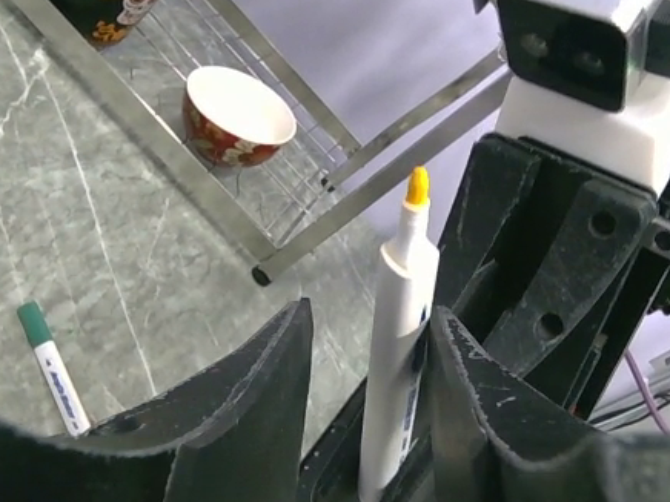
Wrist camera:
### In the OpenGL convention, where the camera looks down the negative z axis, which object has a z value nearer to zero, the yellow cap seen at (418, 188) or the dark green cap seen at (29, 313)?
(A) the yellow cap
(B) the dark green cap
(A) the yellow cap

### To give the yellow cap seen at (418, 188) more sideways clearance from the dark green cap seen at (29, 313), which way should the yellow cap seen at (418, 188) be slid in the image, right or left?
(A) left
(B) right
(B) right

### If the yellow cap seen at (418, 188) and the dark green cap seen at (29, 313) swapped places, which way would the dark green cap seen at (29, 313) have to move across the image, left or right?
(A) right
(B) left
(A) right

